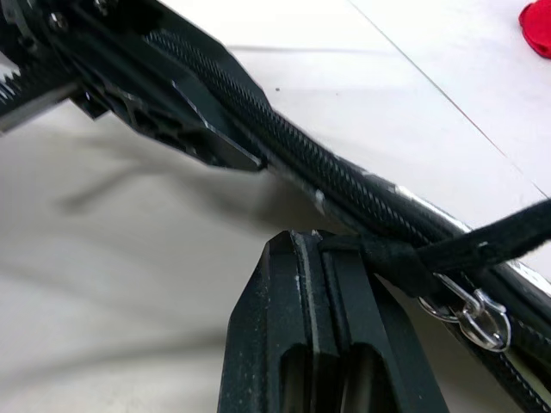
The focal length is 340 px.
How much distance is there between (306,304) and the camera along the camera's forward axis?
0.204ft

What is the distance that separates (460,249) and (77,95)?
5.03 inches

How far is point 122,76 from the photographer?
4.06 inches

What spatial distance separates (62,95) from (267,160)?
0.07m

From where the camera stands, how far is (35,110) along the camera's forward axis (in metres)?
0.11

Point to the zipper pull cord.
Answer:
(447, 250)

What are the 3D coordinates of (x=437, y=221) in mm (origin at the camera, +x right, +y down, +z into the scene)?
(36, 3, 74)

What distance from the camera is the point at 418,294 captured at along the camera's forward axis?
7.3cm

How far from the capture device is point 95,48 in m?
0.11

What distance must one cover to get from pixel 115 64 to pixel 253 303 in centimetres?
8.7

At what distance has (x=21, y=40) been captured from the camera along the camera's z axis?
11.3 centimetres

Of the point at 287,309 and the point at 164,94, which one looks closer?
the point at 287,309

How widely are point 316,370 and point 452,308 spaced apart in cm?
3.5

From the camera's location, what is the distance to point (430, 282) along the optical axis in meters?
0.07

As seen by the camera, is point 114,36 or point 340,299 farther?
point 114,36

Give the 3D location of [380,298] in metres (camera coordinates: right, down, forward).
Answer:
(0.022, 0.018, 0.067)

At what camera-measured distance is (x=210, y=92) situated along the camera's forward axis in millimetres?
104
